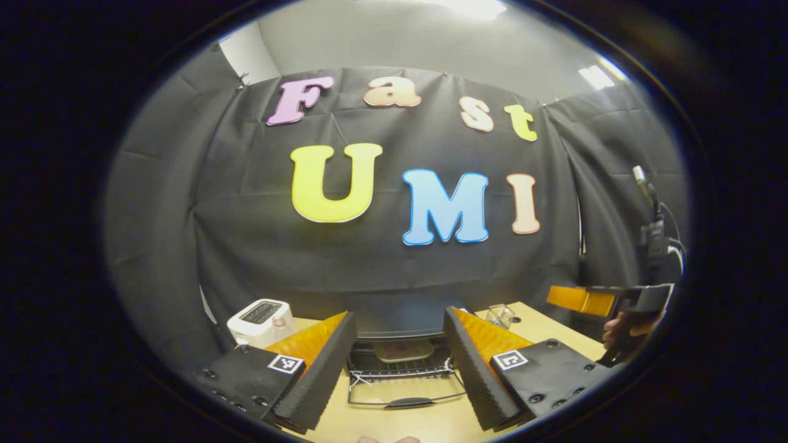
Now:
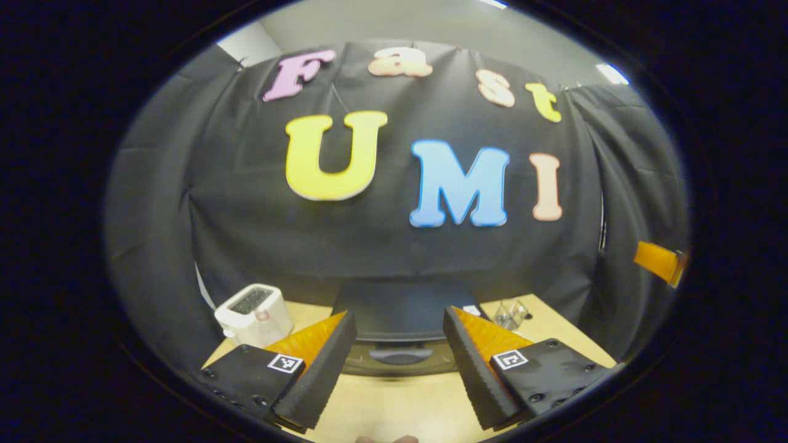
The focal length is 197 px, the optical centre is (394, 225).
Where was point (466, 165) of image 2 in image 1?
[450, 189]
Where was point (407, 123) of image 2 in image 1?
[398, 151]
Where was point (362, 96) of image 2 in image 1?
[359, 127]
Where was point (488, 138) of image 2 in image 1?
[469, 163]
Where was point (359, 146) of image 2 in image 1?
[358, 175]
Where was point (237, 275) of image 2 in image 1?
[243, 291]
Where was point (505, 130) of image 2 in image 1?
[485, 154]
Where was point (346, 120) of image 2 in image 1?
[346, 151]
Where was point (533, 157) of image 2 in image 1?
[510, 178]
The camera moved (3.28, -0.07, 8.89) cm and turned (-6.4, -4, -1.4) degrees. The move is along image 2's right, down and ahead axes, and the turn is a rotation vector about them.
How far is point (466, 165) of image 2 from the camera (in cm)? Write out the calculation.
Match in image 1: (450, 189)
Lens distortion: too large to triangulate
Depth ~ 65.6 cm
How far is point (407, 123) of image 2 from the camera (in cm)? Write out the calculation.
Match in image 1: (398, 151)
Lens distortion: too large to triangulate
Depth ~ 62.1 cm
